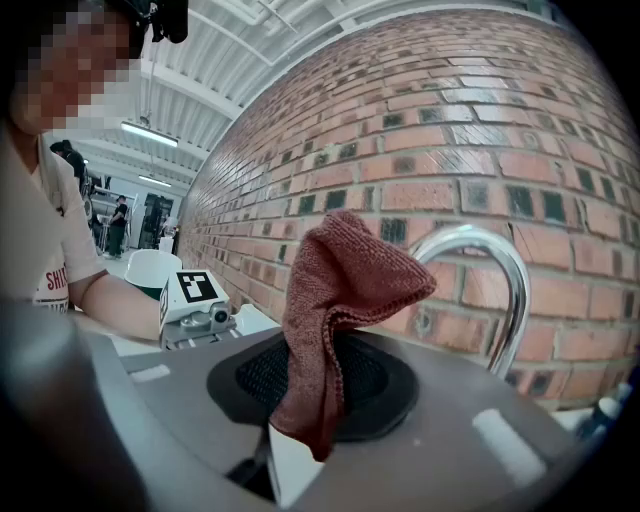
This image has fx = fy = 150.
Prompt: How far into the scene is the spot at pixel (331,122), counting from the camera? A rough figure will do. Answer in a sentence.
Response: From where the picture was taken, the spot at pixel (331,122) is about 0.34 m away.

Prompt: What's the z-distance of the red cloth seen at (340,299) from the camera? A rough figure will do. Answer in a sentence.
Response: Relative to the camera, the red cloth seen at (340,299) sits at a depth of 0.08 m.

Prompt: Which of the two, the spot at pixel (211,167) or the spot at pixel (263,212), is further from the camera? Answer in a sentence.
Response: Comparing the spot at pixel (211,167) with the spot at pixel (263,212), the object at greater depth is the spot at pixel (211,167).

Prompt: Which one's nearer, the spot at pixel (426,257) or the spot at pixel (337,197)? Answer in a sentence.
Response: Of the two, the spot at pixel (426,257) and the spot at pixel (337,197), the one nearest the camera is the spot at pixel (426,257).

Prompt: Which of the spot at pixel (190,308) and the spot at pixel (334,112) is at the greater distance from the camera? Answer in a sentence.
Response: Depth comparison of the spot at pixel (190,308) and the spot at pixel (334,112): the farther is the spot at pixel (334,112).

